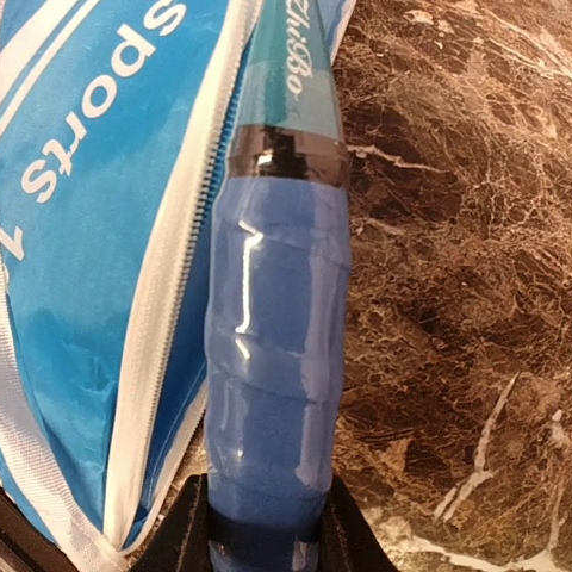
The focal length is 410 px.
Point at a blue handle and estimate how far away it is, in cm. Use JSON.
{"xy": [274, 340], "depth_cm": 6.8}
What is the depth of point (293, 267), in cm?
6.7
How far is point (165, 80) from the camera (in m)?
0.10
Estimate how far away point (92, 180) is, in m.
0.11
